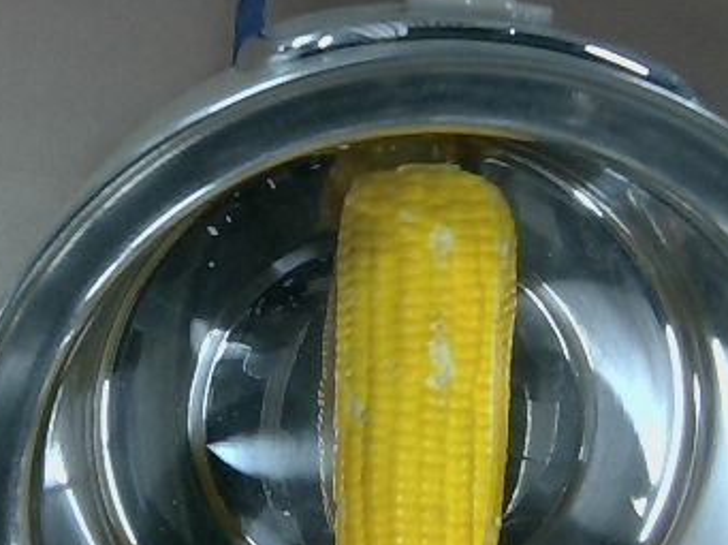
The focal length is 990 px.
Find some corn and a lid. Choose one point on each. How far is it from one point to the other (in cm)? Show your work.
Corn: at (425, 300), depth ≈ 26.3 cm
Lid: at (724, 432), depth ≈ 28.6 cm
Gap across the image ≈ 9.8 cm
Depth gap = 28.6 - 26.3 = 2.3 cm
Straight-line distance = sqrt(gap across the image^2 + depth gap^2) = sqrt(9.8^2 + 2.3^2) = 10.1 cm
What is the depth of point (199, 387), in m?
0.318
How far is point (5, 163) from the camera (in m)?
0.351
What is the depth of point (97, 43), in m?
0.343
